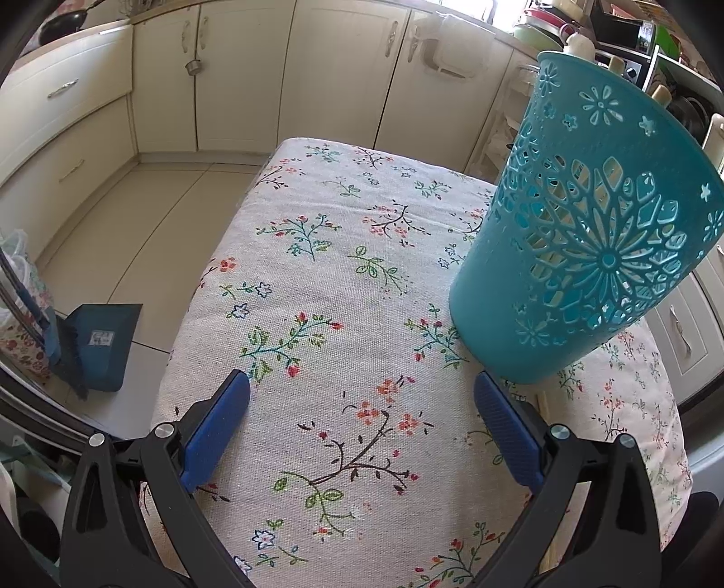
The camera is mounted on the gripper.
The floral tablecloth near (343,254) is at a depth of 7.0 inches.
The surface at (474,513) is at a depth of 3.6 inches.
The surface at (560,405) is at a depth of 5.4 inches.
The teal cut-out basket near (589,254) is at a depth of 3.0 inches.
